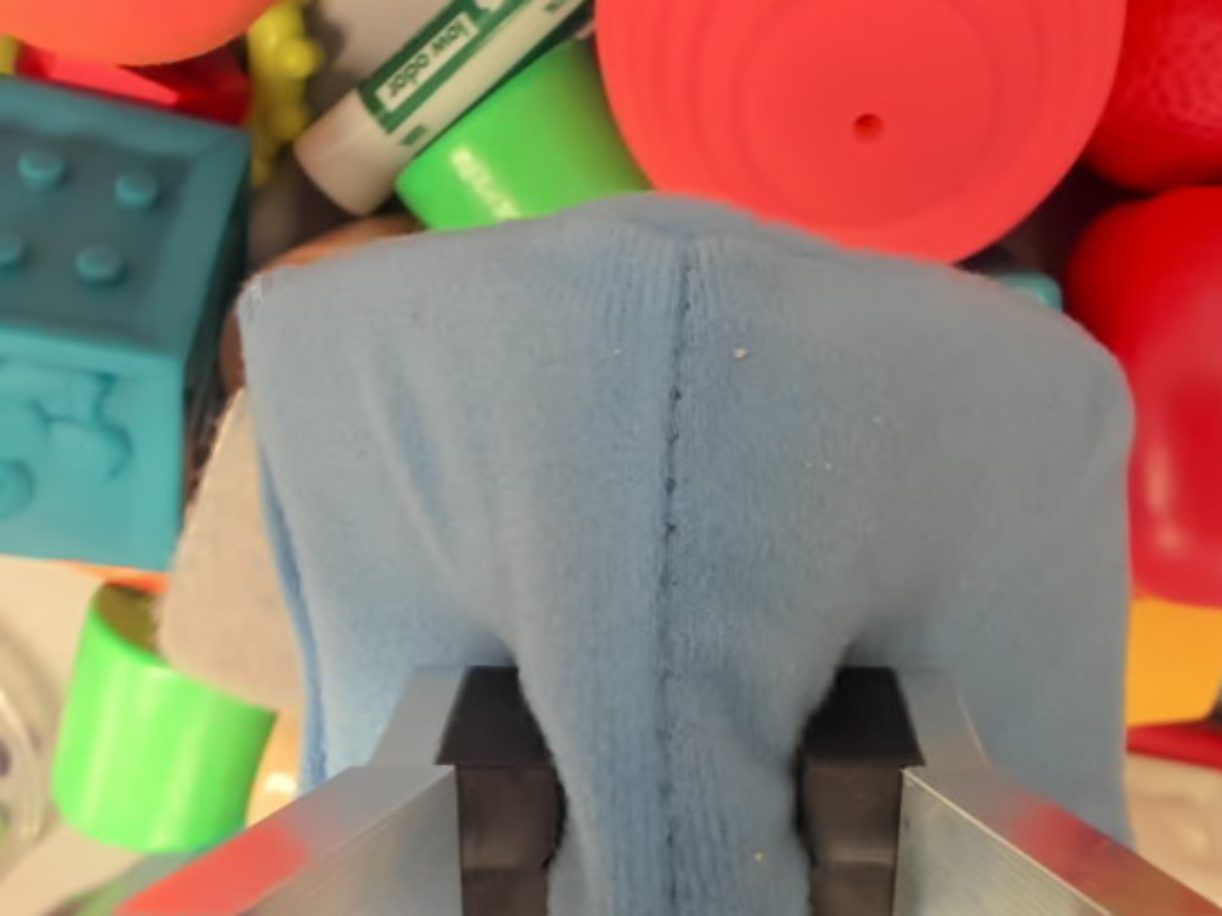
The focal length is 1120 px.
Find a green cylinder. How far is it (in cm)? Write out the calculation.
Position in the image: (160, 750)
Opposite edges: (68, 702), (260, 755)
Span in pixels = √((260 - 68)² + (755 - 702)²) = 199 px
Real span ≈ 3.8 cm
Depth = focal length · real span / span in pixels = 1120 · 3.8 / 199 = 21.4 cm
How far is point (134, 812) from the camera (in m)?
0.218
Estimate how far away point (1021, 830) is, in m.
0.085
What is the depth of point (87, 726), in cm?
21.8
